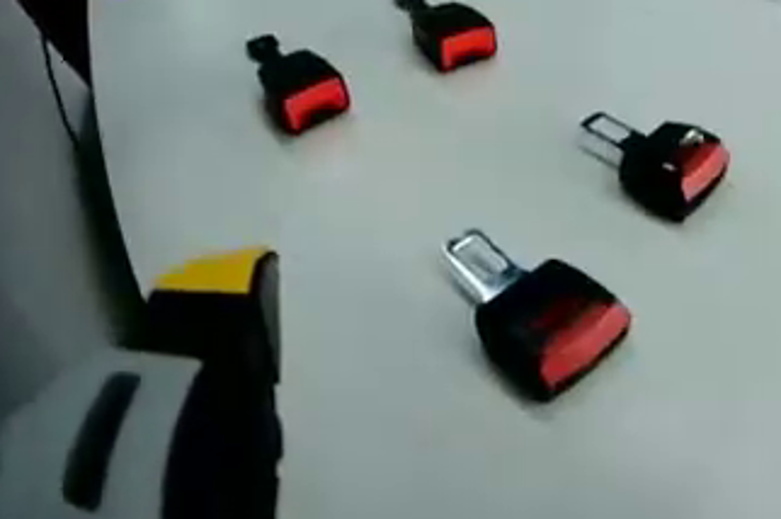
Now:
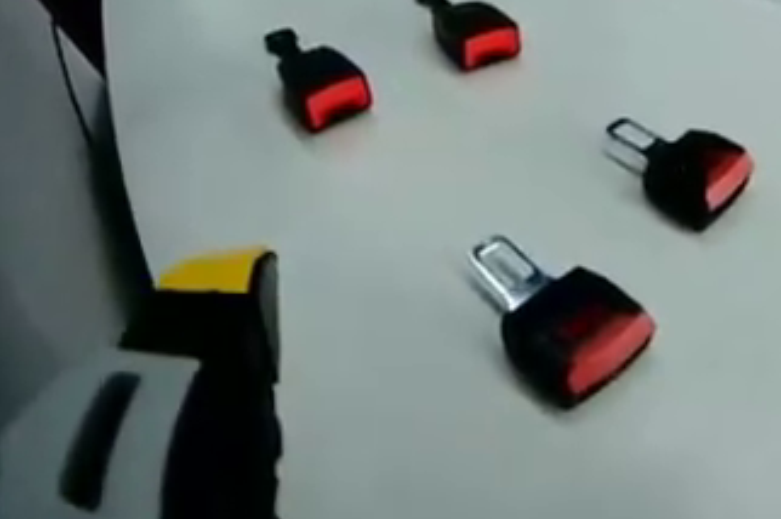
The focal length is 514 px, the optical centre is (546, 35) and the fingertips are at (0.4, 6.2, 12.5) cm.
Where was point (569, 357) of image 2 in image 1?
[543, 349]
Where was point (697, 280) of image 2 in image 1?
[676, 270]
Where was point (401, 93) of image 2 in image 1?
[379, 94]
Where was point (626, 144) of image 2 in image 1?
[602, 137]
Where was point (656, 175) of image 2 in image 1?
[631, 168]
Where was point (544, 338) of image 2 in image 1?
[519, 330]
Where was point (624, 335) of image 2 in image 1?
[599, 326]
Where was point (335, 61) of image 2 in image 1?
[314, 64]
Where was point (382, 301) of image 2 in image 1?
[359, 299]
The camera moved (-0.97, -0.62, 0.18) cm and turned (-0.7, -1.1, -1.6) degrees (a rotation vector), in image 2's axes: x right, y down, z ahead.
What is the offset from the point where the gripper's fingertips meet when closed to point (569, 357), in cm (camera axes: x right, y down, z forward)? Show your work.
In image 1: (543, 349)
Lens distortion: too large to triangulate
Estimated depth ~ 15.8 cm
Right of the camera ~ 0.8 cm
Down from the camera ~ 11.6 cm
From the fingertips = (right, down, depth) - fingertips = (0.8, 11.6, 15.8) - (0.4, 6.2, 12.5) = (0.4, 5.4, 3.3) cm
Between the fingers? no
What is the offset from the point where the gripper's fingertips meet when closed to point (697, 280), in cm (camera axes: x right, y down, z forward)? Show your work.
In image 1: (676, 270)
Lens distortion: too large to triangulate
Estimated depth ~ 21.8 cm
Right of the camera ~ 7.2 cm
Down from the camera ~ 11.7 cm
From the fingertips = (right, down, depth) - fingertips = (7.2, 11.7, 21.8) - (0.4, 6.2, 12.5) = (6.8, 5.5, 9.3) cm
Between the fingers? no
